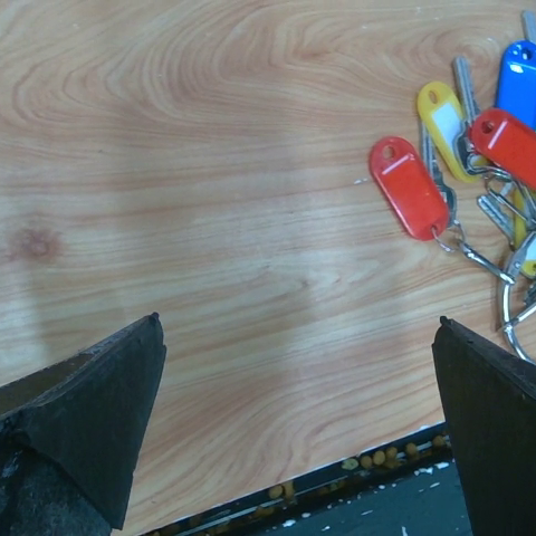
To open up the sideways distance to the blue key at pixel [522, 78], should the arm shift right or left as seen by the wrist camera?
Left
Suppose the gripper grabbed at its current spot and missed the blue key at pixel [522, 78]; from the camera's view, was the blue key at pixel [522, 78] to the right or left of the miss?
Right
